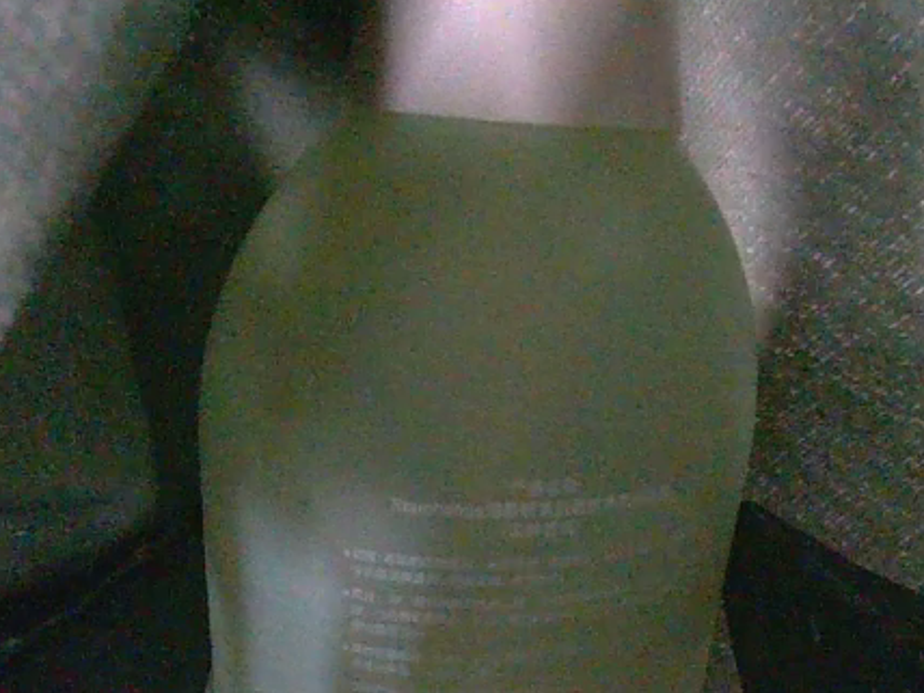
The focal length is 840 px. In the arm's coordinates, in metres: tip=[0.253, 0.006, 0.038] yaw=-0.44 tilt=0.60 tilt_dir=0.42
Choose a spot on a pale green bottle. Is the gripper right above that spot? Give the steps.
Pale green bottle: pixel (476, 396)
Going straight down, the gripper lands at: (474, 513)
Error right in the image: about -0.018 m
Error up in the image: about 0.042 m
Image right, in the arm's axes = (cos(yaw), sin(yaw)) = (cos(-0.44), sin(-0.44)) = (0.905, -0.426)
Image up, in the arm's axes = (-sin(yaw), cos(yaw)) = (0.426, 0.905)
Move = error right * image right + error up * image up = -0.018 * (0.905, -0.426) + 0.042 * (0.426, 0.905) = (0.002, 0.046) m
New position = tip + move = (0.253, 0.006) + (0.002, 0.046) = (0.255, 0.052) m
Distance to move = sqrt(0.002^2 + 0.046^2) = 0.046 m
Lined up (within 0.02 m)? 0.046 >= 0.02, so no
